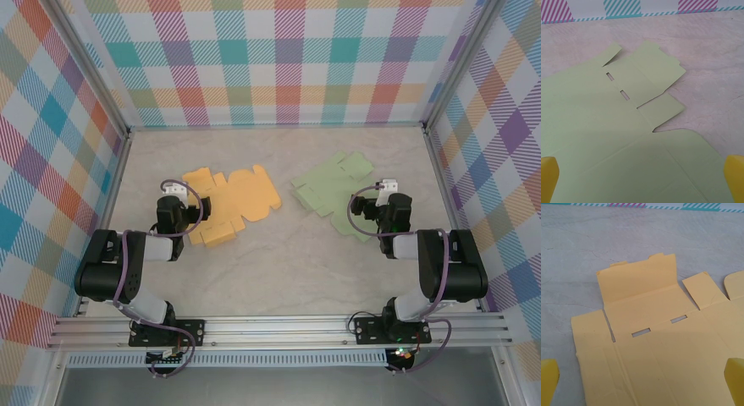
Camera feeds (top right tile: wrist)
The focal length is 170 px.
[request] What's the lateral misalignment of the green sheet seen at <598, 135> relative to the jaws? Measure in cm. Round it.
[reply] 5 centimeters left or so.
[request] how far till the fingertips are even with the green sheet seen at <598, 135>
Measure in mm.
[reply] Estimated 83 millimeters.
